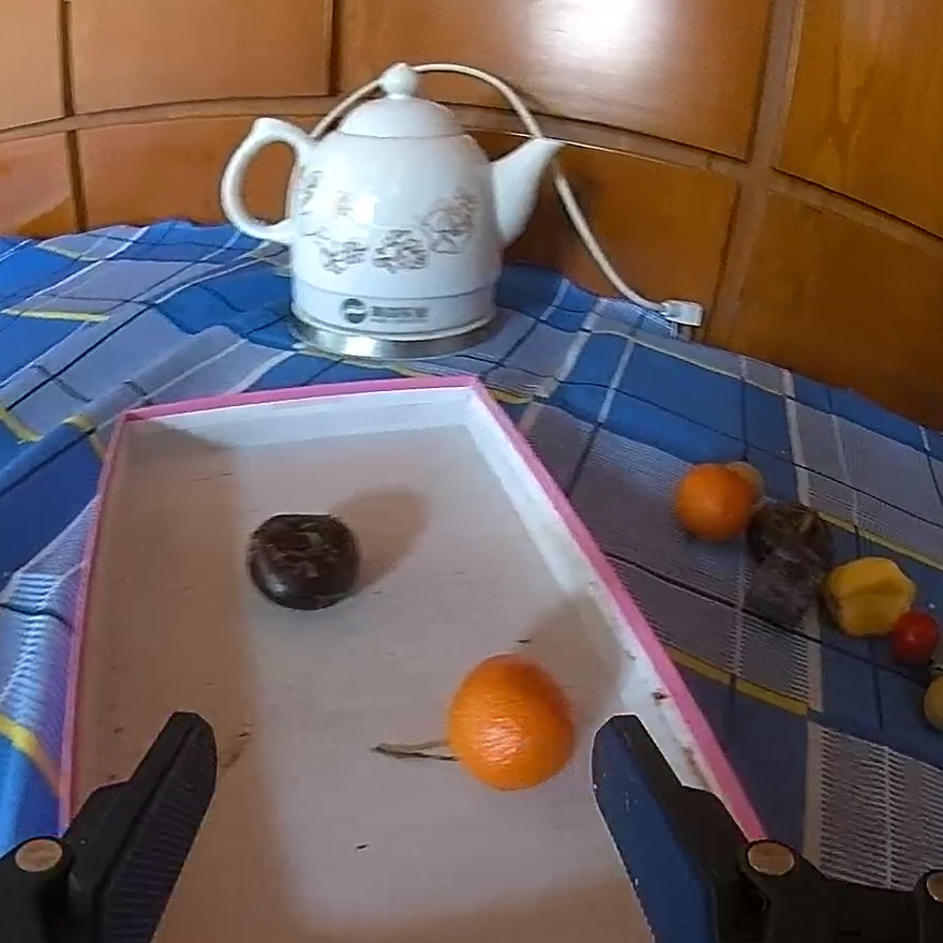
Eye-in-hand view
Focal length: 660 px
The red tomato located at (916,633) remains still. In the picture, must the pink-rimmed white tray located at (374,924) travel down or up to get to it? up
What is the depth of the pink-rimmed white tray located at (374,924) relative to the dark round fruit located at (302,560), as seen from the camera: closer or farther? closer
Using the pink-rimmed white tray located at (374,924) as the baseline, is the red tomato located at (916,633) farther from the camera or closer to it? farther
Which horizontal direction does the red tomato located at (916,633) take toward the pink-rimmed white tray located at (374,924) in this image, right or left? left
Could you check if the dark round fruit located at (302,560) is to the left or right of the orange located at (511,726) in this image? left
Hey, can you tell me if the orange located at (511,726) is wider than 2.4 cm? yes
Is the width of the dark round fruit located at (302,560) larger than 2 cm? yes
